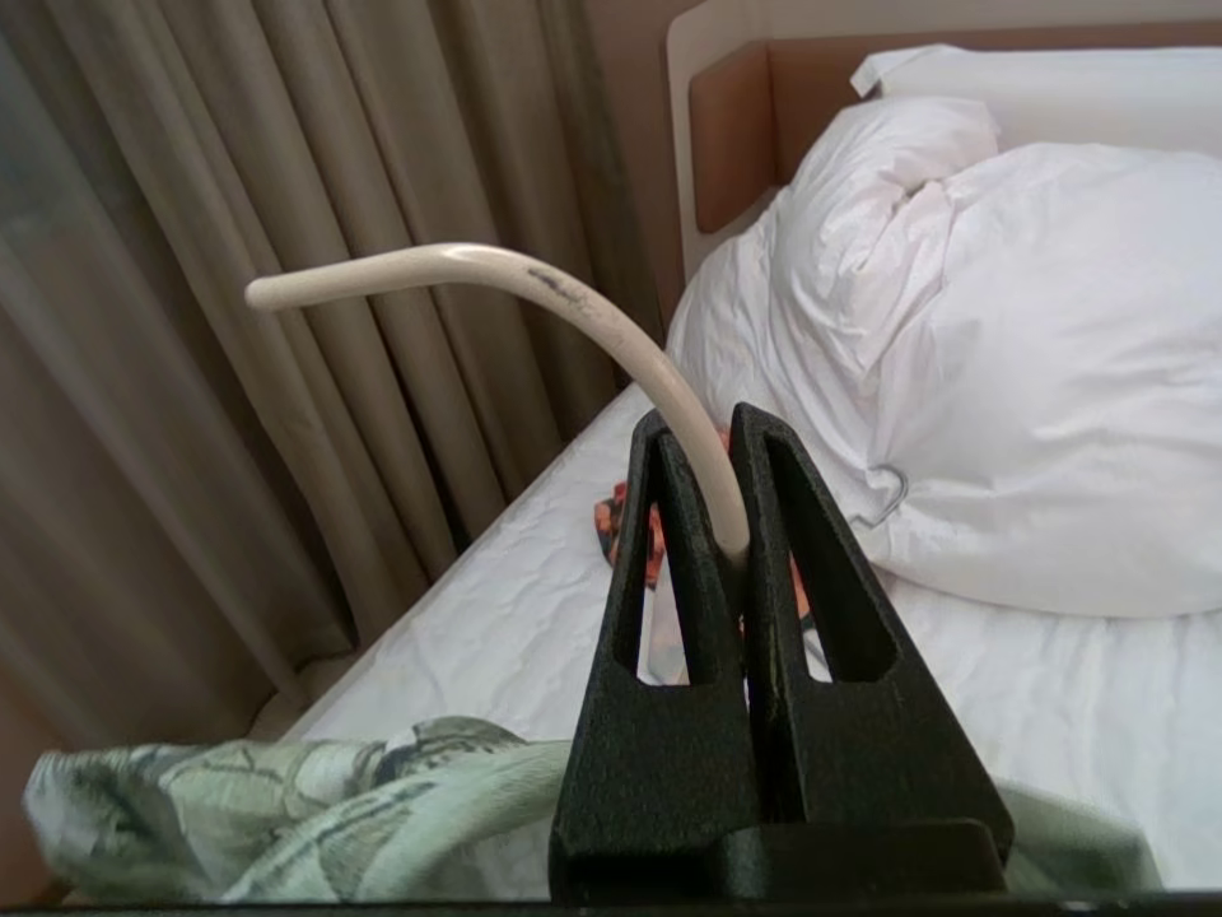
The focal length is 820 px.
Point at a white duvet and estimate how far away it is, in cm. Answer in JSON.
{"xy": [1101, 352], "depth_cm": 88.9}
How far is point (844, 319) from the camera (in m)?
1.026
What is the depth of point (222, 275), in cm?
147.5
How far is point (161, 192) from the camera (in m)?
1.404
